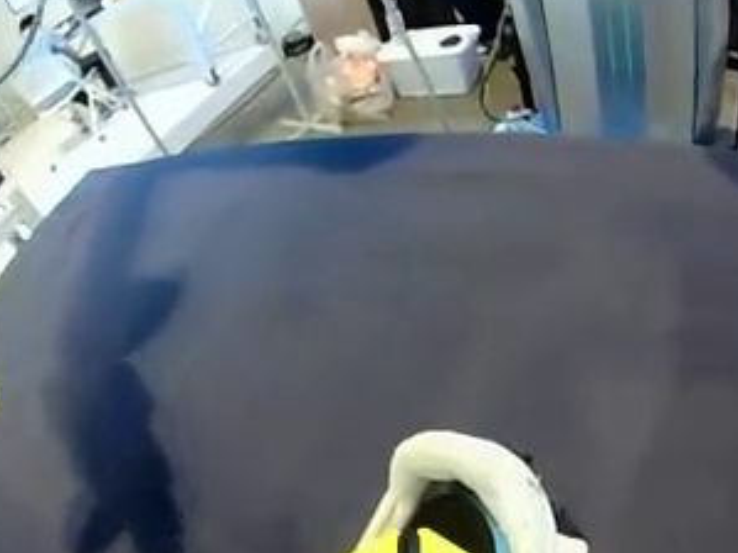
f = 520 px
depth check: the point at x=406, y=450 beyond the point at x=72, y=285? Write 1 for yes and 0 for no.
0

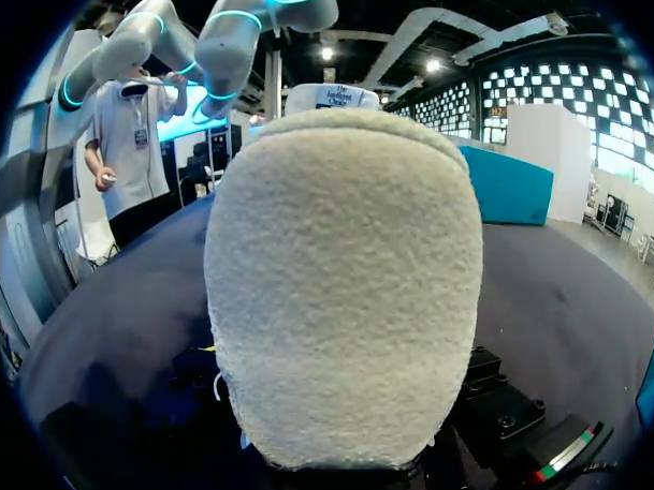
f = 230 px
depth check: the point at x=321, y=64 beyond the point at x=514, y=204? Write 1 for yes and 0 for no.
1

